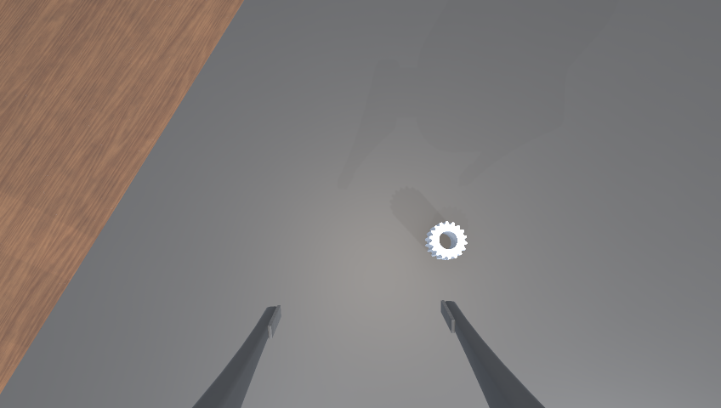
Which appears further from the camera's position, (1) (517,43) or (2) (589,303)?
(1) (517,43)

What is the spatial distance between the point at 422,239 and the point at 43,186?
1.41 meters

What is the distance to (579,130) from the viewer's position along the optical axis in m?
0.28

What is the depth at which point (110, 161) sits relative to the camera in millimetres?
1154

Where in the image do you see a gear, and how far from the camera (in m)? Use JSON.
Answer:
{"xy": [454, 239], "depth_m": 0.253}

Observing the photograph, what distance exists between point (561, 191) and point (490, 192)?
0.186 feet

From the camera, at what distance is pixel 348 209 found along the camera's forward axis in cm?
26.8

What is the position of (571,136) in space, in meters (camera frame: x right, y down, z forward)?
(0.174, -0.056, 0.280)

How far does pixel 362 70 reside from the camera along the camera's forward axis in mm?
292

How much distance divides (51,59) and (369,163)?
1556mm

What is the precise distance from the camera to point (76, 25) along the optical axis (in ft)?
4.13

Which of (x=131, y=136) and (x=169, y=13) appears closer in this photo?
(x=131, y=136)

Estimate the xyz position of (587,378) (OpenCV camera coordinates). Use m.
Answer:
(0.163, 0.125, 0.243)

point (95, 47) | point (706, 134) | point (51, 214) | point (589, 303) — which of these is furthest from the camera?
point (95, 47)

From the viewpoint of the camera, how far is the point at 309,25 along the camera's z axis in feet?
0.99

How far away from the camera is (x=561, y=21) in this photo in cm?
30.1

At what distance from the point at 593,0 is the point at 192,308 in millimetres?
427

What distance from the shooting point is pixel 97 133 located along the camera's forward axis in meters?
1.17
